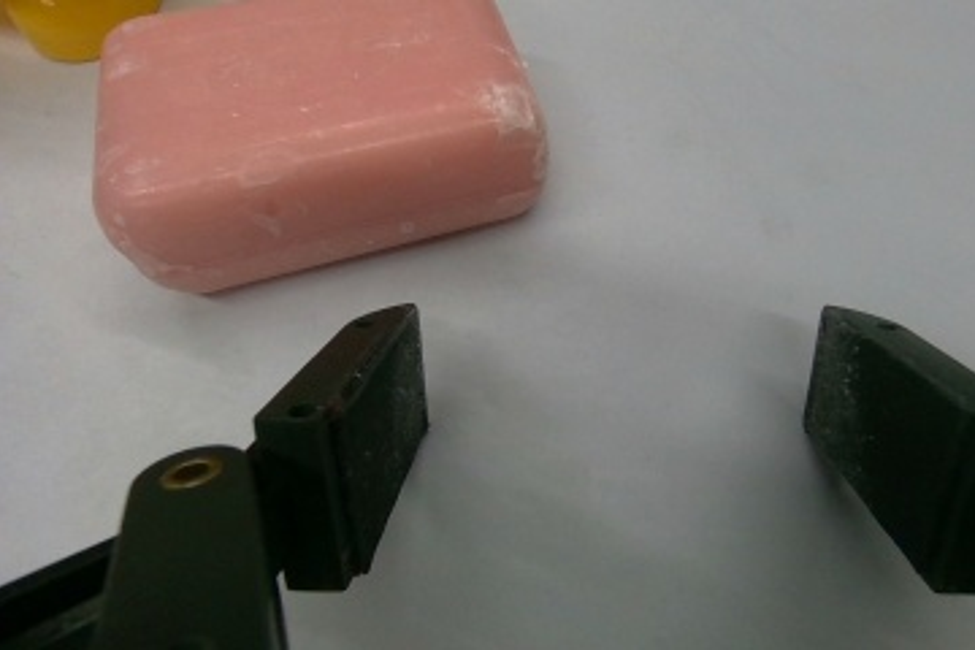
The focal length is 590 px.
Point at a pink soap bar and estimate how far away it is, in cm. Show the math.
Location: (323, 128)
Opposite edges: (95, 166), (535, 103)
Apparent size = √((535 - 95)² + (166 - 103)²) = 444 px
Real size ≈ 7.5 cm
Depth = focal length · real size / apparent size = 590 · 7.5 / 444 = 10.0 cm
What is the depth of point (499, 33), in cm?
11.4
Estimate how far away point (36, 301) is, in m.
0.117
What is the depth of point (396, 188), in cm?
10.4
